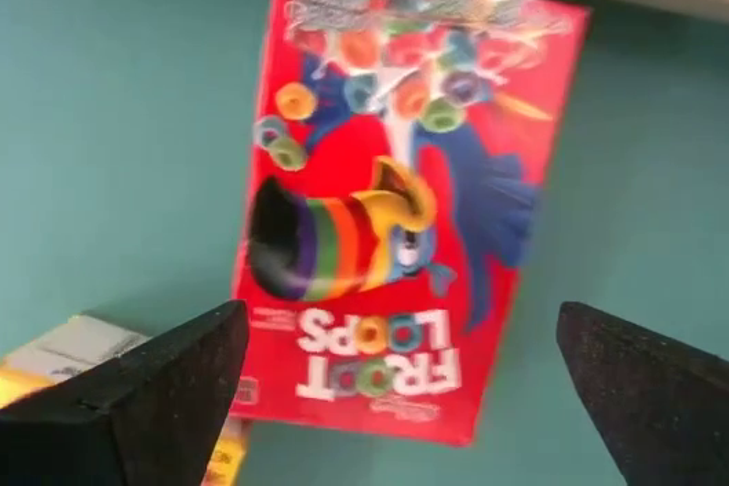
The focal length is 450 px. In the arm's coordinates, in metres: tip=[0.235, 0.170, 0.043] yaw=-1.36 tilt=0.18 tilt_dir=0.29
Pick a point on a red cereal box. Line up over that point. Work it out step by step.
Red cereal box: at (414, 81)
Spot straight below the gripper: (404, 309)
Offset right in the picture ≈ 0.002 m
Offset up in the picture ≈ 0.057 m
Picture right, in the arm's axes = (cos(yaw), sin(yaw)) = (cos(-1.36), sin(-1.36)) = (0.209, -0.978)
Picture up, in the arm's axes = (-sin(yaw), cos(yaw)) = (0.978, 0.209)
Move = offset right × picture right + offset up × picture up = 0.002 × (0.209, -0.978) + 0.057 × (0.978, 0.209) = (0.056, 0.010) m
Target = tip + move = (0.235, 0.170) + (0.056, 0.010) = (0.291, 0.180) m
Length of the move = √(0.056² + 0.010²) = 0.057 m
Lined up to begin with (within 0.02 m)? 0.057 ≥ 0.02, so no
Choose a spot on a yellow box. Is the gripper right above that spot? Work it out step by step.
Yellow box: at (87, 340)
Spot straight below the gripper: (404, 309)
Offset right in the picture ≈ -0.097 m
Offset up in the picture ≈ -0.016 m
Picture right, in the arm's axes = (cos(yaw), sin(yaw)) = (cos(-1.36), sin(-1.36)) = (0.209, -0.978)
Picture up, in the arm's axes = (-sin(yaw), cos(yaw)) = (0.978, 0.209)
Move = offset right × picture right + offset up × picture up = -0.097 × (0.209, -0.978) + (-0.016) × (0.978, 0.209) = (-0.036, 0.092) m
Target = tip + move = (0.235, 0.170) + (-0.036, 0.092) = (0.199, 0.262) m
Length of the move = √((-0.036)² + 0.092²) = 0.099 m
Lined up (within 0.02 m)? 0.099 ≥ 0.02, so no
